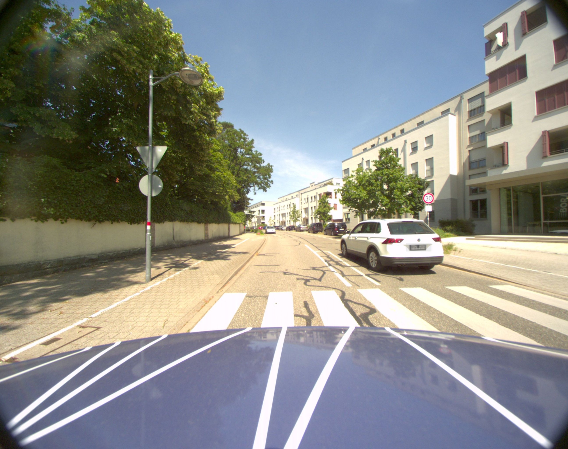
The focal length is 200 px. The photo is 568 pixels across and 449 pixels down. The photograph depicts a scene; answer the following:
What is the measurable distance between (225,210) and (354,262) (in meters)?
16.0

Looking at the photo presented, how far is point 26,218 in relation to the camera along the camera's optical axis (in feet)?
17.7

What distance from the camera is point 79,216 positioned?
6.47m

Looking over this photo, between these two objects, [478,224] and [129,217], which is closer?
[129,217]

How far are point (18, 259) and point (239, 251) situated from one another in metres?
7.84

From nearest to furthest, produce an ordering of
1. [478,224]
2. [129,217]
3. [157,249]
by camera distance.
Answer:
1. [129,217]
2. [157,249]
3. [478,224]

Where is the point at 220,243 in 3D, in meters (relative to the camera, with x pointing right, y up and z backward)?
(-5.15, -1.34, -15.78)

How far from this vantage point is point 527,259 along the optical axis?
7.79m

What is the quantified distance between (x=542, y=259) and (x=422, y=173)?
21.3 metres

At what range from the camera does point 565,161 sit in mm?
12200

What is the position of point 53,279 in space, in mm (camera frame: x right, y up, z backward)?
(-6903, -1577, -5938)

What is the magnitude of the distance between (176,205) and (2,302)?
804 centimetres

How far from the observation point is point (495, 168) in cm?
1502

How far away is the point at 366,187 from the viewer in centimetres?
1859

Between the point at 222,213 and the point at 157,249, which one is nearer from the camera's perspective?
the point at 157,249

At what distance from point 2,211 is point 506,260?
15.8m

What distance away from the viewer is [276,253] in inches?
441

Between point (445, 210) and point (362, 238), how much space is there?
22.8m

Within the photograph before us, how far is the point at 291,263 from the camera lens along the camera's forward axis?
8.38 m

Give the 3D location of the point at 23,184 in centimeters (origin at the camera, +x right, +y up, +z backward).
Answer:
(-683, 109, -521)

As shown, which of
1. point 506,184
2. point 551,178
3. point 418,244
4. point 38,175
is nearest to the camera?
point 418,244

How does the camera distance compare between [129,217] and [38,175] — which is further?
[129,217]

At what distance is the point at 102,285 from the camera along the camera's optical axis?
5369 mm
